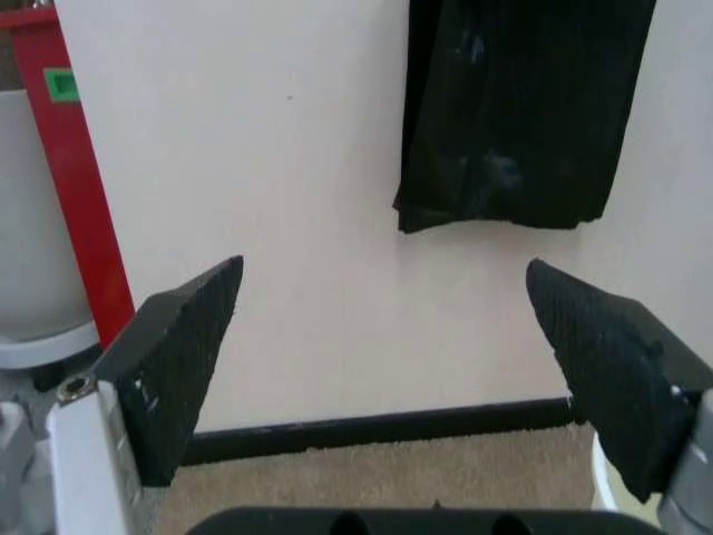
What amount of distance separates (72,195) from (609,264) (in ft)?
3.154

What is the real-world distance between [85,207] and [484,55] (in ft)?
2.309

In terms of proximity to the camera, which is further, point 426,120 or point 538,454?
point 538,454

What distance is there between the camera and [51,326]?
2.581ft

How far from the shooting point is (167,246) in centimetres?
54.4

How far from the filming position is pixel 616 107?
0.461 meters

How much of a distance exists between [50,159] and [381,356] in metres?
0.645

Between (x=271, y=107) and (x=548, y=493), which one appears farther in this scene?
(x=548, y=493)

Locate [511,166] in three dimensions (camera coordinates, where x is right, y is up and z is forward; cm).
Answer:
(21.1, 10.8, 49.3)

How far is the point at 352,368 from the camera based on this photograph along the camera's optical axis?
2.125 ft

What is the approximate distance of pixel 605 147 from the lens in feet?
1.575

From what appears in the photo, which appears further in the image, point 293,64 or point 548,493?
point 548,493

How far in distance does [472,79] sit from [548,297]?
0.388 m

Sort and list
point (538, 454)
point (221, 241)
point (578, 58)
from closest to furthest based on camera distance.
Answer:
point (578, 58)
point (221, 241)
point (538, 454)

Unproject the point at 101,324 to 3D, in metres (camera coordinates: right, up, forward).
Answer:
(-0.537, -0.083, 0.745)

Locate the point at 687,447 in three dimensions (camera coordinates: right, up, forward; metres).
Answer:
(0.066, -0.026, 0.072)

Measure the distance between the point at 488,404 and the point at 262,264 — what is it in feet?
1.552

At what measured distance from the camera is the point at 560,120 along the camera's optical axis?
46.7cm

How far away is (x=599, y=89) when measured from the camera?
1.485 ft

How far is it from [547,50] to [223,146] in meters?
0.430

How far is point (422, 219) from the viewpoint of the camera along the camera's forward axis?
0.515 metres

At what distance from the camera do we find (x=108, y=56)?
45.1cm

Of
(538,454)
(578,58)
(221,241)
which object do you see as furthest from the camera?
(538,454)
